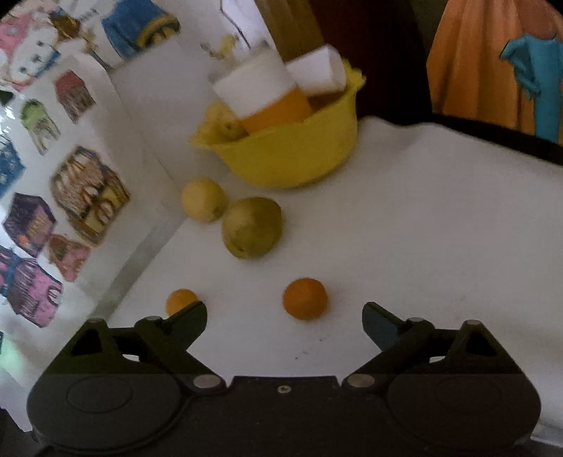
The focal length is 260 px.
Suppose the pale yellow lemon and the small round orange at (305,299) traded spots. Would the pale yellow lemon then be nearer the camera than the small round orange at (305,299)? yes
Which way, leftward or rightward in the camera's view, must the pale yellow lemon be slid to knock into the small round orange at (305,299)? rightward
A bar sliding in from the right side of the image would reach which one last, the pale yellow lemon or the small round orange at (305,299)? the pale yellow lemon
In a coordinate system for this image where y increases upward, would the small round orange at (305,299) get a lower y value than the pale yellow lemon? yes
